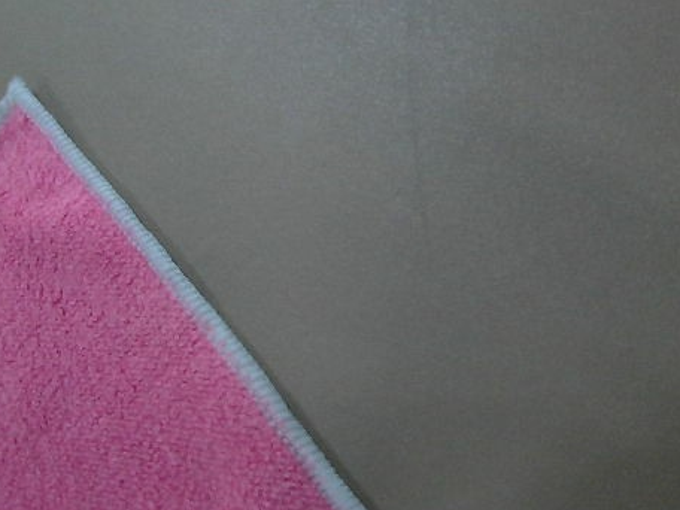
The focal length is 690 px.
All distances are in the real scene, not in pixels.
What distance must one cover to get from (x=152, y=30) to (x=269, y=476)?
149 millimetres

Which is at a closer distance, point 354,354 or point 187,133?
point 354,354

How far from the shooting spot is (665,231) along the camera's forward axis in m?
0.155

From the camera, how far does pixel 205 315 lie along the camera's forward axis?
0.643 feet

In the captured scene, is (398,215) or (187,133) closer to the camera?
(398,215)

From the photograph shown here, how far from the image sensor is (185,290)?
0.200 meters

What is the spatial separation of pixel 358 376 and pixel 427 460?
0.027m

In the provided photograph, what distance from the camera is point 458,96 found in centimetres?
18.1

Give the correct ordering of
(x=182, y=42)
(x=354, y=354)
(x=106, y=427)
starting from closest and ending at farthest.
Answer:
(x=354, y=354)
(x=106, y=427)
(x=182, y=42)

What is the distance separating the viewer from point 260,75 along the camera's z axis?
0.684ft

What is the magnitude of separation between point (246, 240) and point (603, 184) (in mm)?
96

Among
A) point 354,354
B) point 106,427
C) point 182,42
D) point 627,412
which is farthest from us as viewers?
point 182,42

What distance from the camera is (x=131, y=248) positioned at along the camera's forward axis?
211mm

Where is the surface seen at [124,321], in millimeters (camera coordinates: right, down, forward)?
(-65, 20, 206)

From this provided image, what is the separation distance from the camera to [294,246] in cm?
19.2

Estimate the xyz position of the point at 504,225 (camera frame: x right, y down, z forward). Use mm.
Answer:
(40, -7, 169)

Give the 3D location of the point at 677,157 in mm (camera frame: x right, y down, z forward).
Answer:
(76, -22, 157)

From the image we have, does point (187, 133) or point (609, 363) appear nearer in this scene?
point (609, 363)

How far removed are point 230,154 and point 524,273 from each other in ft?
0.308

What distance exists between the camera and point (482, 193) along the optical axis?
0.174 m

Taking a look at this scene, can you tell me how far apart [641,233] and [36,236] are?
18.1 cm

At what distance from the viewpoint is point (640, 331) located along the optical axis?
15.3cm

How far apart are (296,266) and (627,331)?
8.6 cm
